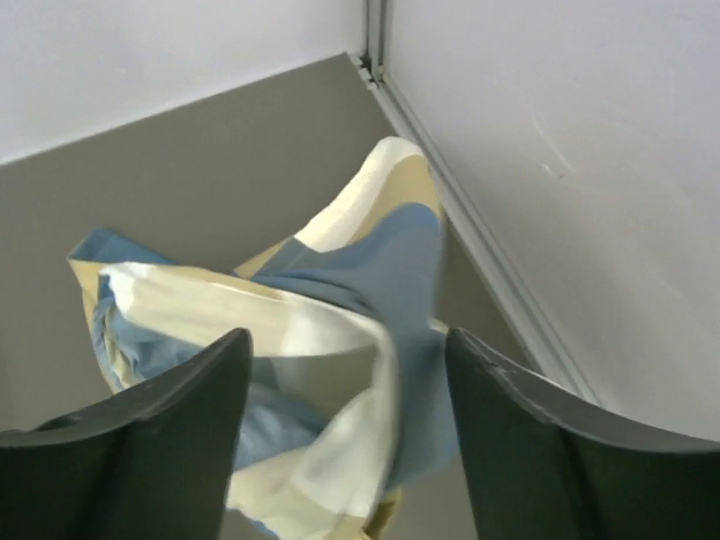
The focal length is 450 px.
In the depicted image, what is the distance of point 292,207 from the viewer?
529mm

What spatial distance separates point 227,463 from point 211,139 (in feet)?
1.726

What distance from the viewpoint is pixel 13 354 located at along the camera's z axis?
1.513 ft

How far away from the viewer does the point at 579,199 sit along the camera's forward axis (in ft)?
1.265

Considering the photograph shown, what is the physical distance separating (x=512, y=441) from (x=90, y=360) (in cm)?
48.5

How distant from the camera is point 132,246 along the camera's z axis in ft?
1.651

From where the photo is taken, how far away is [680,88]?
269 millimetres

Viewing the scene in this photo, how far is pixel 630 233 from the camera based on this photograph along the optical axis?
34.7 centimetres

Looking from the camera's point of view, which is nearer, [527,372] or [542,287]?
[527,372]

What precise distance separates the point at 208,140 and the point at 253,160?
69 millimetres

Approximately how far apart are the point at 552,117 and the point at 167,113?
0.471 meters

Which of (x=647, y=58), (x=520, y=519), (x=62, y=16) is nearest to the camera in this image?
(x=520, y=519)

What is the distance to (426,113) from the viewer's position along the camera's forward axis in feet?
1.932

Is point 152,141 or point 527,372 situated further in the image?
point 152,141

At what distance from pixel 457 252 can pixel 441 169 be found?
0.405 feet

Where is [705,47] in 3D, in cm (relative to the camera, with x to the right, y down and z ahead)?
(19.0, -12.2, 24.8)

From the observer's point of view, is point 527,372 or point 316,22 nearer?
point 527,372

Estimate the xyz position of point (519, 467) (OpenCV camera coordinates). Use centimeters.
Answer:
(3.0, 3.7, 8.3)

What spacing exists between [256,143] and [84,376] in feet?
1.072

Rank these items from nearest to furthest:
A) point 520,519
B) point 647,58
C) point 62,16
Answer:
point 520,519, point 647,58, point 62,16

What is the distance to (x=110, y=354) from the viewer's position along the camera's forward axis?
41.0 cm

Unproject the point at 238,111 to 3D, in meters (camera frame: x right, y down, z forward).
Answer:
(-0.159, -0.207, 0.591)

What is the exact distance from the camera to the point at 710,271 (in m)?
0.297
